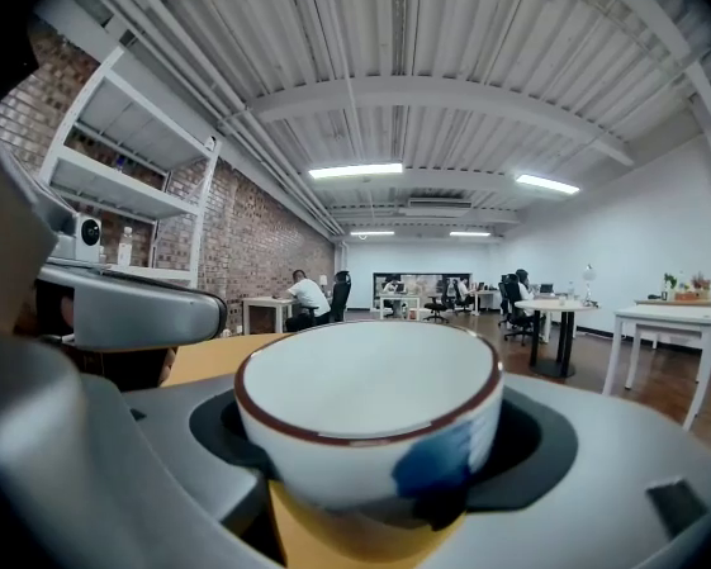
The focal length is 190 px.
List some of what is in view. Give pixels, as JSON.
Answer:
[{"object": "white bowl", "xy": [370, 411]}]

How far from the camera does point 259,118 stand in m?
1.438

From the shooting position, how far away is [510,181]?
239.1 cm

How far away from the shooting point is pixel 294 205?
3.377 m

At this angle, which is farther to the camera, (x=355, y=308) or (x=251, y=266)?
(x=355, y=308)

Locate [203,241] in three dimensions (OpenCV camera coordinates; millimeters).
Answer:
(-1513, -402, 1624)

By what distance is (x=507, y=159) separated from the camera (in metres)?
2.004

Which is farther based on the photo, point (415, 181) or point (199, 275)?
point (415, 181)

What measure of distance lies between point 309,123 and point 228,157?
1.024m

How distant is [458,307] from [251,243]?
191.58 inches

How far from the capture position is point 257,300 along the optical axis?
7.202 ft

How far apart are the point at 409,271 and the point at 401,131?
3245 mm

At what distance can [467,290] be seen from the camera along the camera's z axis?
432.6cm

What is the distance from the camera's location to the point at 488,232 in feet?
13.428

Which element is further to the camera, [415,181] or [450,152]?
[415,181]

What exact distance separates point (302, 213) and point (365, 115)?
7.762 feet

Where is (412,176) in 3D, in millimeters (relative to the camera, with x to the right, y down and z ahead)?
(892, -1731, 2703)

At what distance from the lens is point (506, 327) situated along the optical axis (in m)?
2.991
